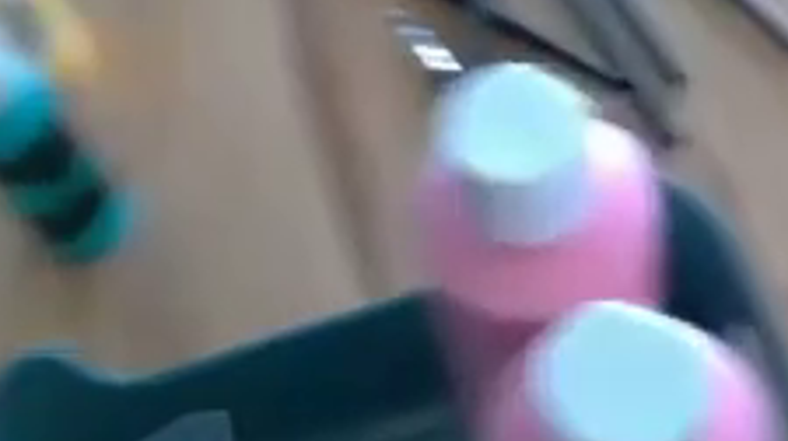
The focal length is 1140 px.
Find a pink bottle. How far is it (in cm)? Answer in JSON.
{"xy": [544, 204], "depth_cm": 20.0}
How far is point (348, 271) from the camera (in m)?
0.386
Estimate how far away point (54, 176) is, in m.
0.364
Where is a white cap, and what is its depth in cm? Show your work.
Position in the image: (513, 120)
Endpoints: (513, 64), (513, 243)
Size in the image = 243 - 64 = 179 px
True size: about 3.2 cm
Distance from the camera = focal length * true size / size in the image = 1140 * 3.2 / 179 = 20.4 cm
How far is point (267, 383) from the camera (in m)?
0.327
